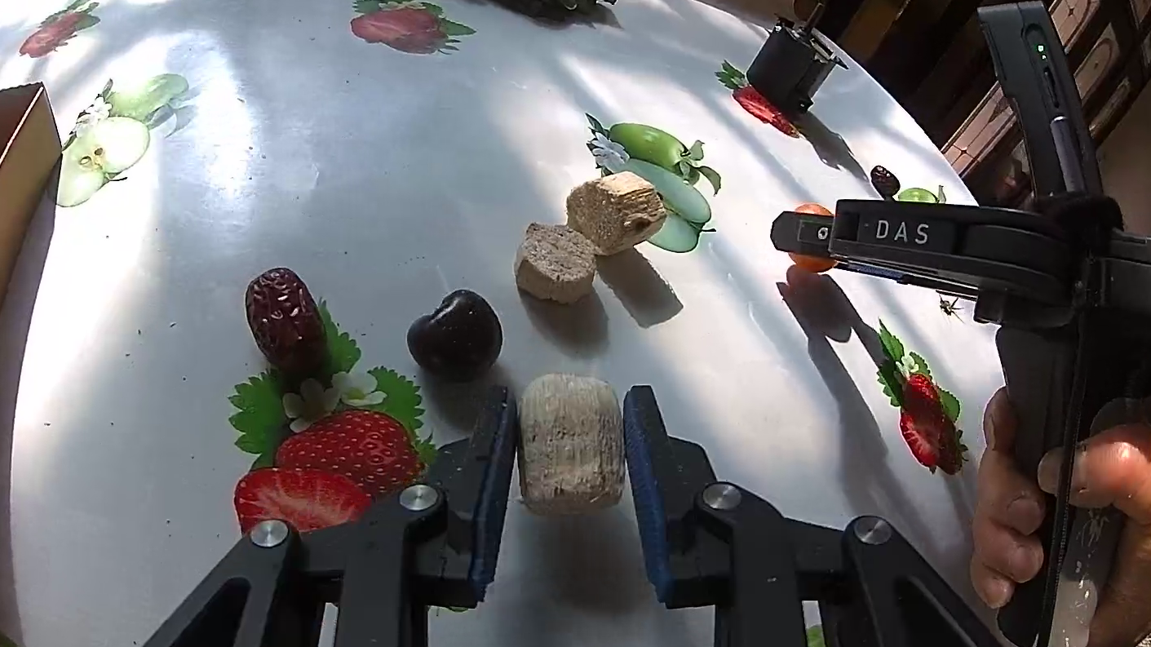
the dark plum physical width: 26 millimeters
nearer the camera, the pale beige chunk or the dark plum: the pale beige chunk
line length the dark plum at pixel (455, 332) to the red date at pixel (284, 317): 49 millimeters
